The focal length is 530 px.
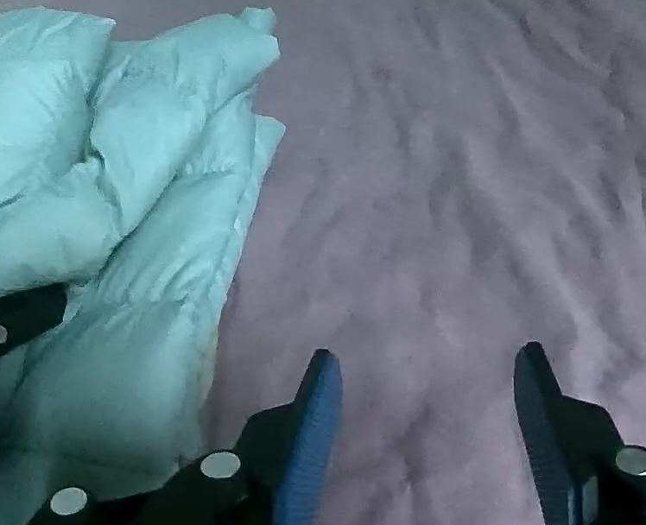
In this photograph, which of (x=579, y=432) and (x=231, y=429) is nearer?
(x=579, y=432)

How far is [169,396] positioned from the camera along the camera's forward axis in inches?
6.28

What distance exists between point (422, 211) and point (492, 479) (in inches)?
4.24

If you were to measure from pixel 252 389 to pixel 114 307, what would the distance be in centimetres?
5.7

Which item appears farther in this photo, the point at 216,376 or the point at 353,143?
the point at 353,143

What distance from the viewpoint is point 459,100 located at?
0.789 feet

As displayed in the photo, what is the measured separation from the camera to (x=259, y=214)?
0.23 meters

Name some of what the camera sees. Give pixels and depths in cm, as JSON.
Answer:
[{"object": "pink dotted bed sheet", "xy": [595, 170], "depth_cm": 19.4}]

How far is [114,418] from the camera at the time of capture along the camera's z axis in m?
0.16

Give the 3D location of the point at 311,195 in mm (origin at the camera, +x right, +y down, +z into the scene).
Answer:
(-5, -29, 230)

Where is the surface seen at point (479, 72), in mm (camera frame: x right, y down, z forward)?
(77, -96, 248)

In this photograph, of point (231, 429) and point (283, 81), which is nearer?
point (231, 429)

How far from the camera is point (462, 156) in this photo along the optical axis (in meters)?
0.22

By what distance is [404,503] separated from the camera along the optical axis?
149 mm

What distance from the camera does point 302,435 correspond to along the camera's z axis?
0.09 m

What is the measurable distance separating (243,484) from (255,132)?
0.17 m

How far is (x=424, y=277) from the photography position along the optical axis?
19.2 centimetres

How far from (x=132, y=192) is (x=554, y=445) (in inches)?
5.81
